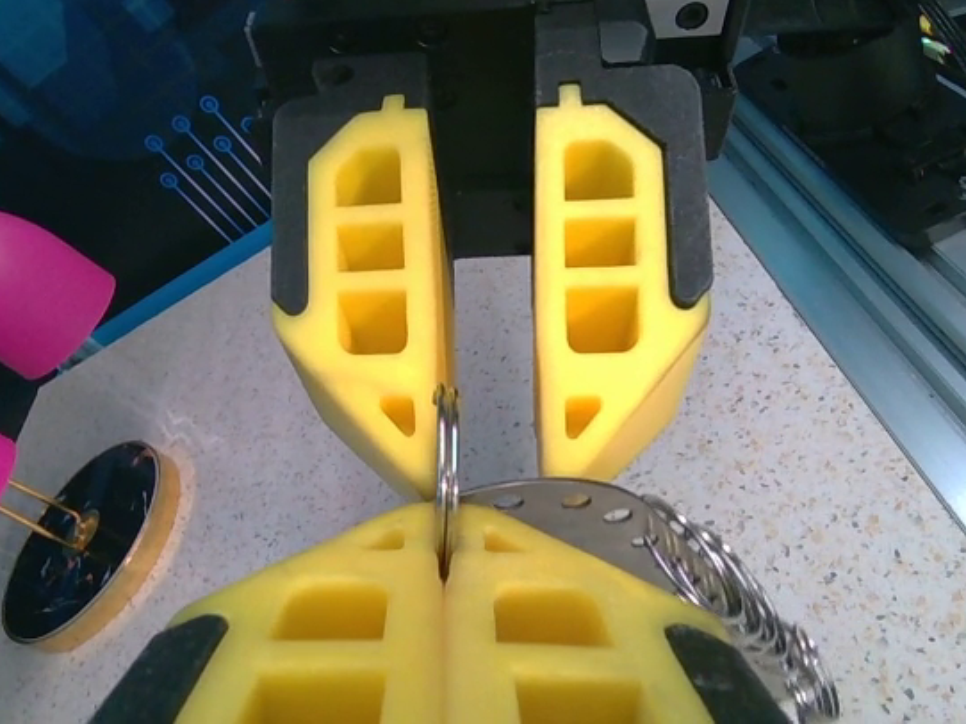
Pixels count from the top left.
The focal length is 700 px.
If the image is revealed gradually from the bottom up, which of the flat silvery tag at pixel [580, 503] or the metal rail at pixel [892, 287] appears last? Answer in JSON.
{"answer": "the metal rail"}

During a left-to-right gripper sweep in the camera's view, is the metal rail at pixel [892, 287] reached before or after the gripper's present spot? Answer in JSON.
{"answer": "after"}

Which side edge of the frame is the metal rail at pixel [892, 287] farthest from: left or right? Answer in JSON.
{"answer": "left"}

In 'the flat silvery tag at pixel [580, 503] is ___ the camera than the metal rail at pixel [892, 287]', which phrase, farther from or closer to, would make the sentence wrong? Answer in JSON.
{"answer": "farther from"}

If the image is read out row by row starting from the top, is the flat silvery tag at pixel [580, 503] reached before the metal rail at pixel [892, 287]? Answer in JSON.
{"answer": "no"}

